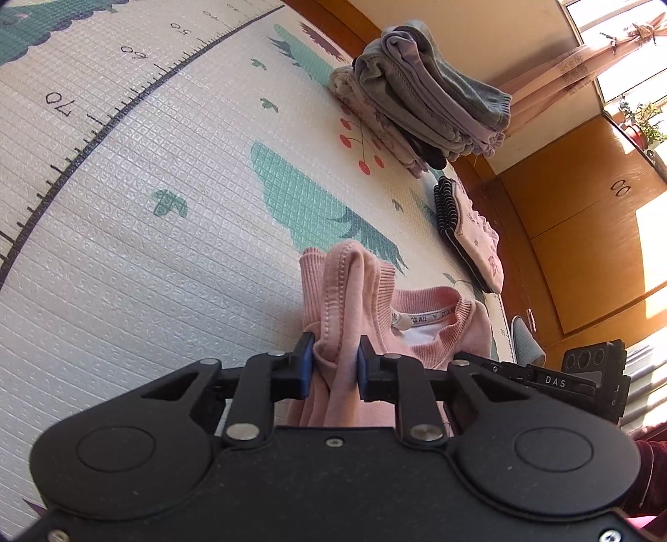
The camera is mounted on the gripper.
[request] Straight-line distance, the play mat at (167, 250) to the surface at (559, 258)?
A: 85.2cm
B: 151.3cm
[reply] B: 151.3cm
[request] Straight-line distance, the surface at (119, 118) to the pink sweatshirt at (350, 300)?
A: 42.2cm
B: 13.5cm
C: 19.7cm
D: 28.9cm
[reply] C: 19.7cm
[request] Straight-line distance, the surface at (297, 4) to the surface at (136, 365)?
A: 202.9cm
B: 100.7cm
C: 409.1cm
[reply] B: 100.7cm
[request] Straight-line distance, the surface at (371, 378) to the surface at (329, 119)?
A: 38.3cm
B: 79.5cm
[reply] A: 38.3cm
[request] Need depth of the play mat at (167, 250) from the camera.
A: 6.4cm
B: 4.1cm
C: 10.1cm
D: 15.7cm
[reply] D: 15.7cm
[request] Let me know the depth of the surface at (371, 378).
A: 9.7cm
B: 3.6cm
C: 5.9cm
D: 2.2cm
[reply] A: 9.7cm
